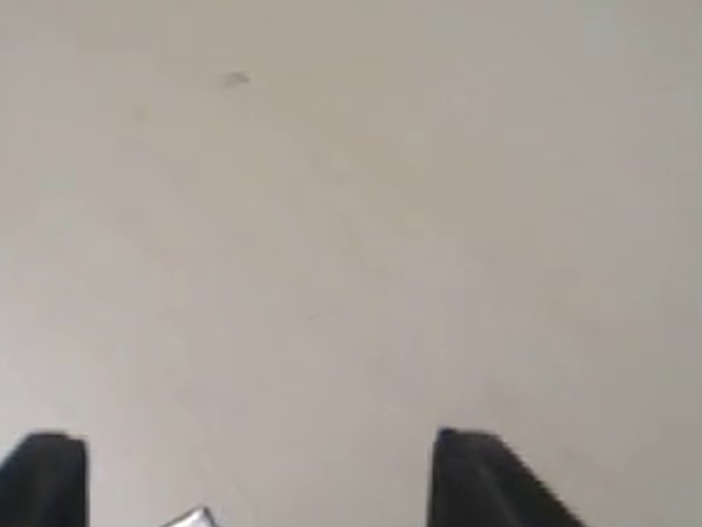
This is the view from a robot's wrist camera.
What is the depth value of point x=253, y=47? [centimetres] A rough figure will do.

39 cm

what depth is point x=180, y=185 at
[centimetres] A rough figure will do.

34 cm

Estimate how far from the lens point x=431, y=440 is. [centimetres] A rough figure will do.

29 cm

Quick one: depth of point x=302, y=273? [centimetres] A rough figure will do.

32 cm

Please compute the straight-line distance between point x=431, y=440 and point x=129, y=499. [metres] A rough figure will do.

0.07 m

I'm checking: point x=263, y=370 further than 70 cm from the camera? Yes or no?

no

